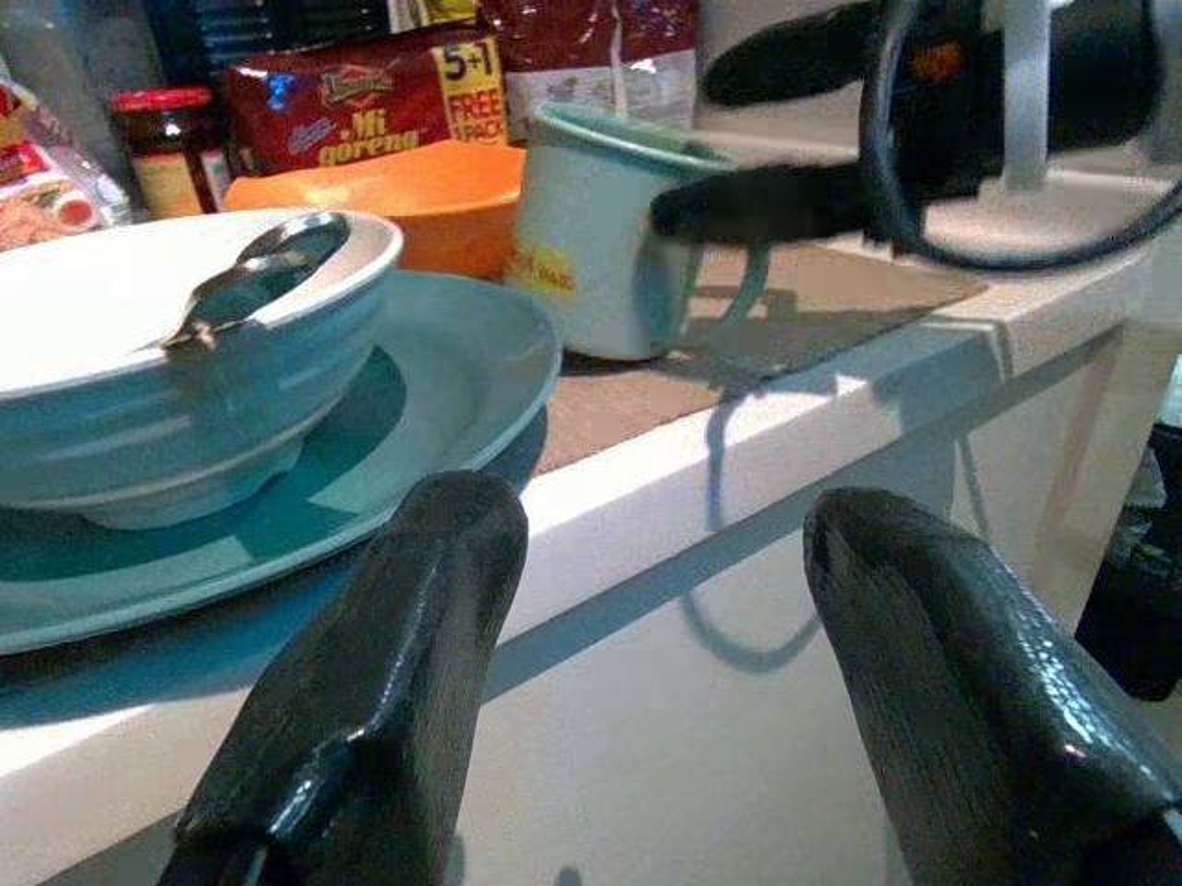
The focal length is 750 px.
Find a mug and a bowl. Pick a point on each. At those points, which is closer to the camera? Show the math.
Mug: pixel (614, 281), depth ≈ 27.0 cm
Bowl: pixel (124, 434), depth ≈ 15.9 cm
Comparison: 15.9 < 27.0
Answer: bowl
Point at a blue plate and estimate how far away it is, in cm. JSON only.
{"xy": [457, 377], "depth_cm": 27.5}
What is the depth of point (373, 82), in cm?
48.4
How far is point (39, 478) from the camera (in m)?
0.165
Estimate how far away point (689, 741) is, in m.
0.341
